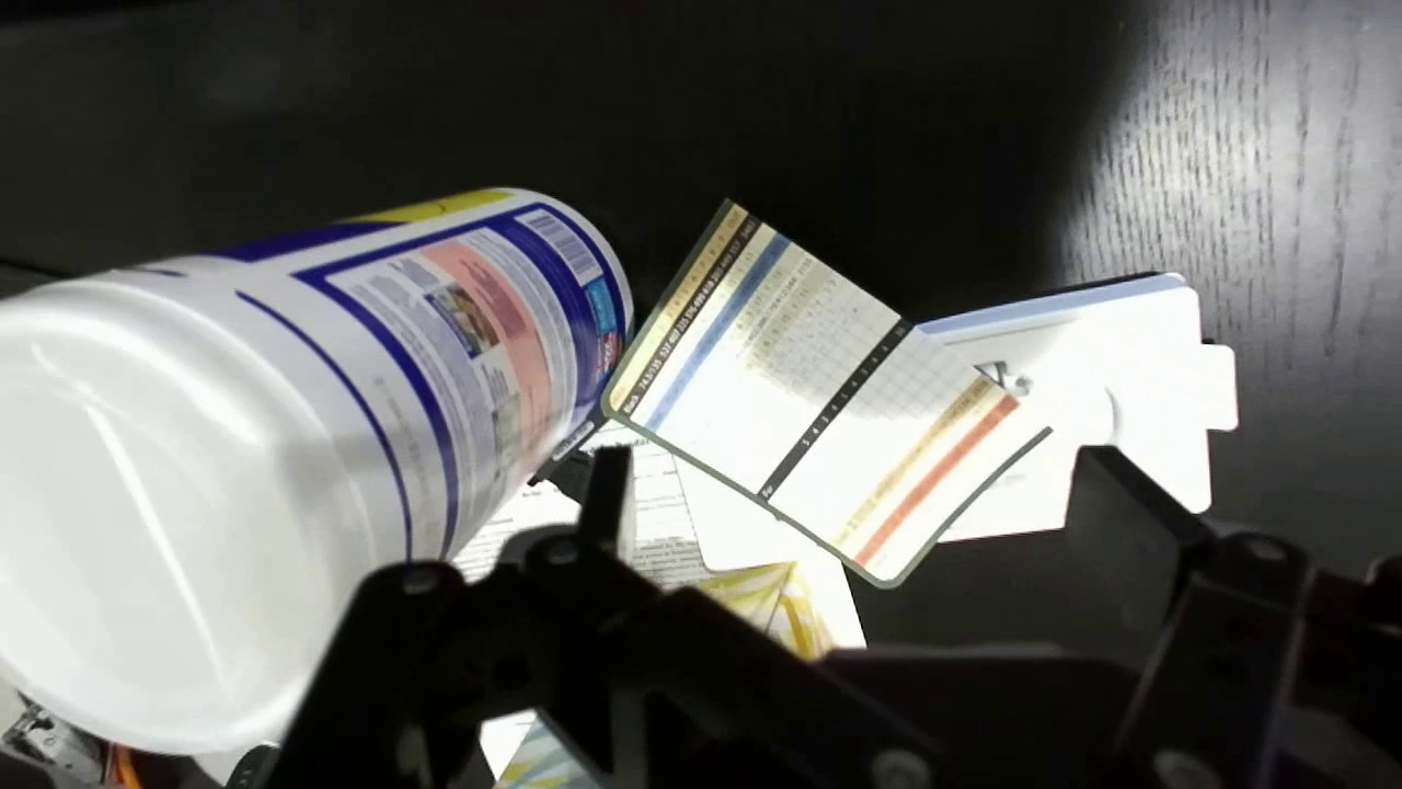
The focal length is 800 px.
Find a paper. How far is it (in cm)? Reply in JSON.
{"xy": [781, 379], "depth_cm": 33.6}
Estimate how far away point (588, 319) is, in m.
0.280
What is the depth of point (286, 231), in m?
0.366
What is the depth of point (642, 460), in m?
0.362
